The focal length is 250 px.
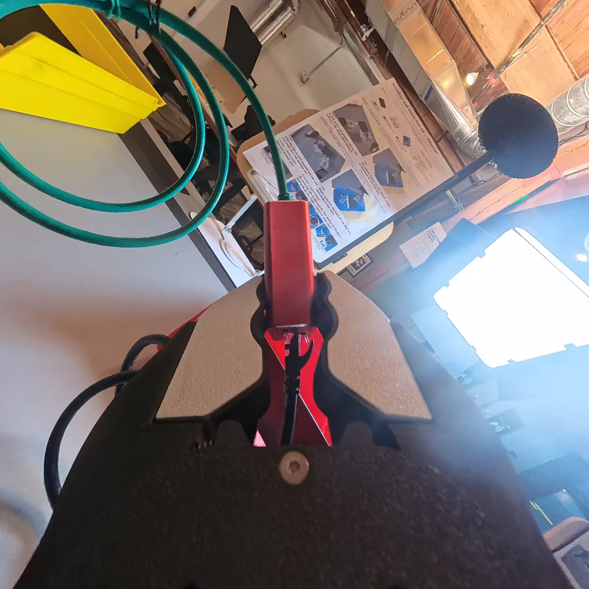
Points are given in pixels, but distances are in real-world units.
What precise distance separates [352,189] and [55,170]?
0.492 m

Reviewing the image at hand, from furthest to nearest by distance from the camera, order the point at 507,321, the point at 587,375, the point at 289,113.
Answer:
the point at 289,113 → the point at 507,321 → the point at 587,375

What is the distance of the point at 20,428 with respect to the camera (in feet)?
0.492

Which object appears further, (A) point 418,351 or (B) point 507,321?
(B) point 507,321

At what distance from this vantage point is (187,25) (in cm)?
11.2

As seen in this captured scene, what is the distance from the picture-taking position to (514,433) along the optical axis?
21.96 inches

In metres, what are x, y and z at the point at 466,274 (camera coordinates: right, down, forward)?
(0.370, -0.044, 0.532)

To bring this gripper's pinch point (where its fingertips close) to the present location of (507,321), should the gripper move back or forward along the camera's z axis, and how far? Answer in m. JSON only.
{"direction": "forward", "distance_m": 0.344}

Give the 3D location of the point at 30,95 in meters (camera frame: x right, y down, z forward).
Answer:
(-0.295, -0.223, 0.276)

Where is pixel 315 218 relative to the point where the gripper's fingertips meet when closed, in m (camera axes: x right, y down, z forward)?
(0.045, -0.154, 0.386)

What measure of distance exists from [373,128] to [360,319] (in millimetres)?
641

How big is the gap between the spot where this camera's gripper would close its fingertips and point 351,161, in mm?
518

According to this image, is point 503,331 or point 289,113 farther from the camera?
point 289,113

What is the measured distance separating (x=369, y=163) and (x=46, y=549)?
2.157 feet

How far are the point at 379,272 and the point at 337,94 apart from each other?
137.60 inches

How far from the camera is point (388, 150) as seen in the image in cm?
57.8

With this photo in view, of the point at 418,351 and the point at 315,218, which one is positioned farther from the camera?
the point at 315,218

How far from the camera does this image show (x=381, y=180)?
22.20 inches

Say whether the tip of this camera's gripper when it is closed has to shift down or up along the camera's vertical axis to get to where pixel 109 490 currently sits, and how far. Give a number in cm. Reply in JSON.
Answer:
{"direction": "down", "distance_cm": 4.8}

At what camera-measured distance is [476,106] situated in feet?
8.913

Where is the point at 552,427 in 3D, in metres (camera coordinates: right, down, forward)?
(0.555, 0.287, 0.532)

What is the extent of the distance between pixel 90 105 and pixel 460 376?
2.853 feet

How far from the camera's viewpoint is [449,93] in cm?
258.7

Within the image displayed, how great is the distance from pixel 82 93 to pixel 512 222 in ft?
9.595

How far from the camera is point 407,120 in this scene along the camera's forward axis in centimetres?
60.1

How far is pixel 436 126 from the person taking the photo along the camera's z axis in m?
3.917

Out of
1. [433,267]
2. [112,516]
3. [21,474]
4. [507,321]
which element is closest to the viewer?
[112,516]
